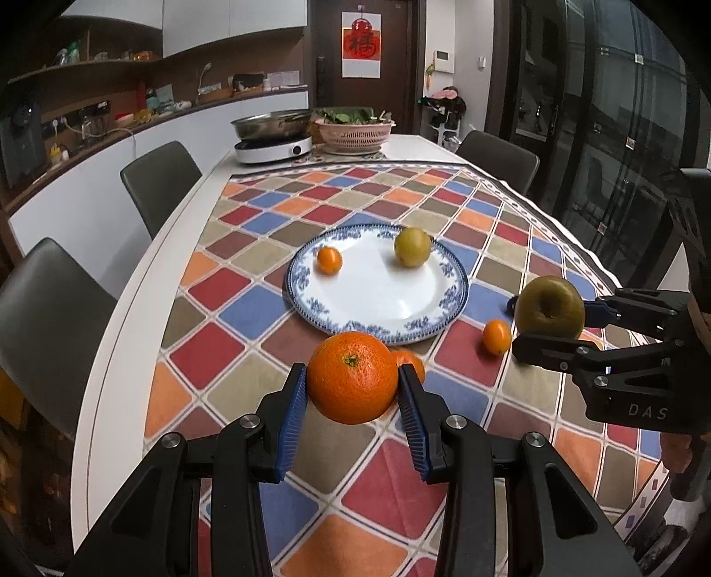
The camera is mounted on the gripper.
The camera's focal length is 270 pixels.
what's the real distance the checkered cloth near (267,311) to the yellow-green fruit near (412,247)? 18.6 centimetres
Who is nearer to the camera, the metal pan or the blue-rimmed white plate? the blue-rimmed white plate
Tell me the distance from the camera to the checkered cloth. 29.5 centimetres
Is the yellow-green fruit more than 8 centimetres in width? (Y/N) N
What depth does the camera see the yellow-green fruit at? 32.1 centimetres
